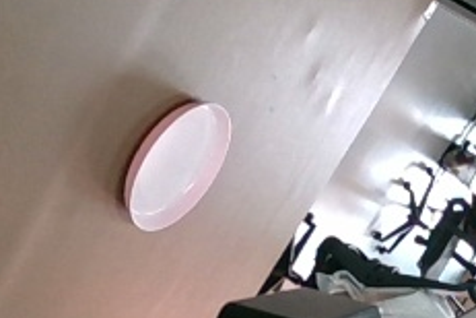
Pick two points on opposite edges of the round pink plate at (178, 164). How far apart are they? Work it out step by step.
True size ≈ 18.1 cm
Edges: (137, 225), (212, 104)
Size in the image = √((212 - 137)² + (225 - 104)²) = 142 px
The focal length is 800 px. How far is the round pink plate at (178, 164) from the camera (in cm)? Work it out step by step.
Depth = focal length × true size / size in the image = 800 × 18.1 / 142 = 102.0 cm
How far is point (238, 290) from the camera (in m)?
1.516
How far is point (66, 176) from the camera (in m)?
0.855
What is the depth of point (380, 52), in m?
1.429
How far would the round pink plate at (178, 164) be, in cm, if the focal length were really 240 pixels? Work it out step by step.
Depth = focal length × true size / size in the image = 240 × 18.1 / 142 = 30.6 cm
